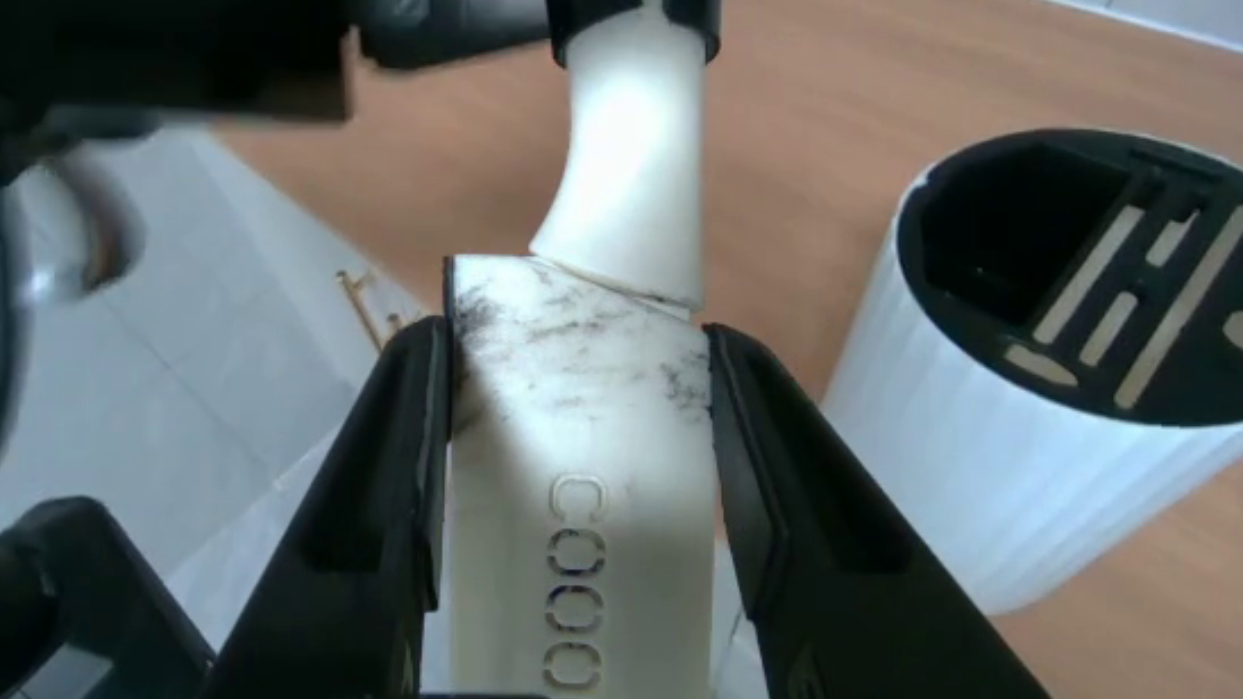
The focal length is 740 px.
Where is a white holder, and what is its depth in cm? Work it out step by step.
Position in the image: (1028, 459)
Endpoints: (943, 160), (1181, 496)
Span in the image = √((1181 − 943)² + (496 − 160)²) = 412 px
Real span ≈ 15.6 cm
Depth = focal length × real span ÷ span in the image = 740 × 15.6 ÷ 412 = 28.0 cm
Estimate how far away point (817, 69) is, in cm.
71.8
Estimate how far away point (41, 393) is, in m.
0.989
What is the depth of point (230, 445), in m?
1.269
